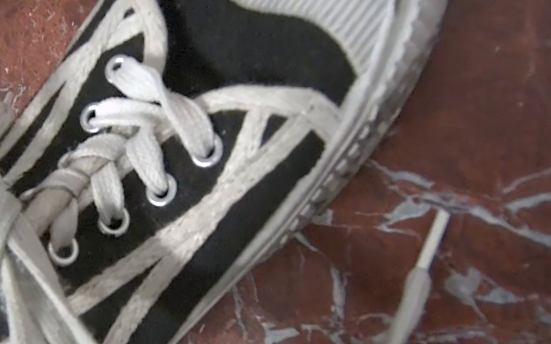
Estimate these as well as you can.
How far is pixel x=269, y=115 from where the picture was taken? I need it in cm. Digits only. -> 11.4
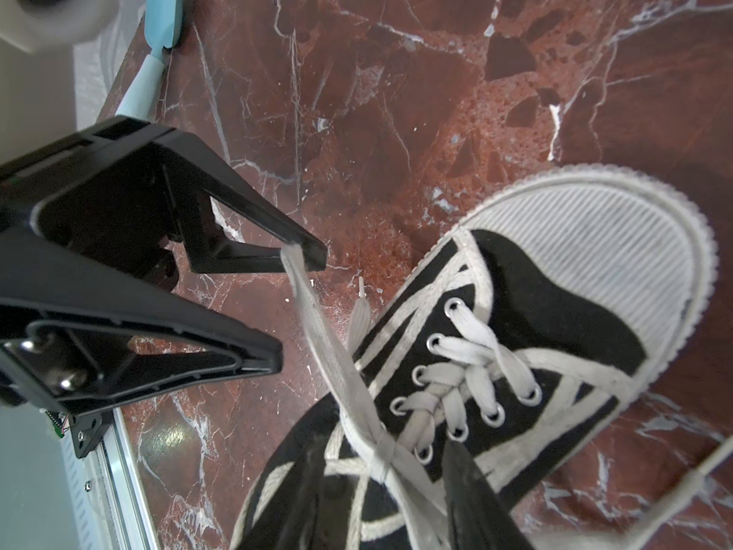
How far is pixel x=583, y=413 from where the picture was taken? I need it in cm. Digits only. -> 9.9
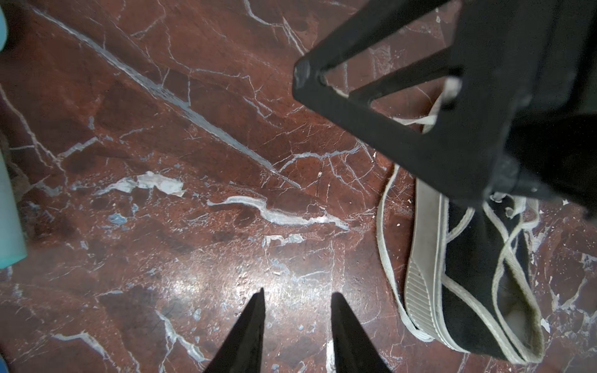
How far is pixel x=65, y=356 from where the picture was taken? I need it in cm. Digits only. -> 14.7
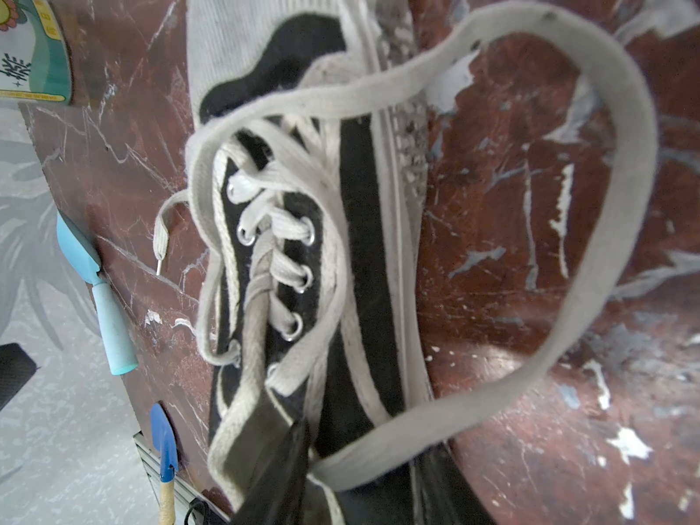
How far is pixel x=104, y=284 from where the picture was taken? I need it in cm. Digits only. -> 36.6
